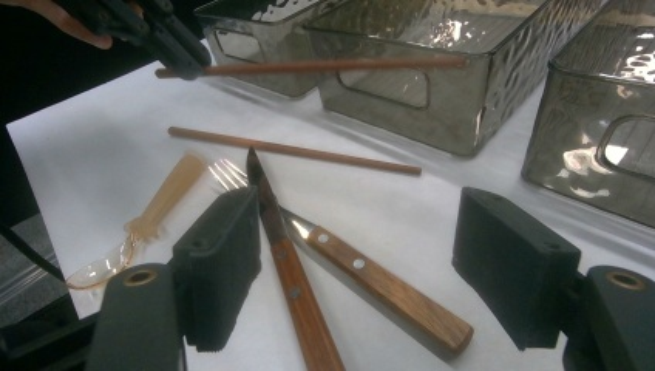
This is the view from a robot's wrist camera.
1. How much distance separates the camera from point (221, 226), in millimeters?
77 millimeters
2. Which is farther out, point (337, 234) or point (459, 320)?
point (337, 234)
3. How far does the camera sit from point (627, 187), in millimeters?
167 millimeters
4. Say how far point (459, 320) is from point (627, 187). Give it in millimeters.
111 millimeters
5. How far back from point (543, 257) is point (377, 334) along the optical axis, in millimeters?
94 millimeters
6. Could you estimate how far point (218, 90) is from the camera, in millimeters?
388 millimeters
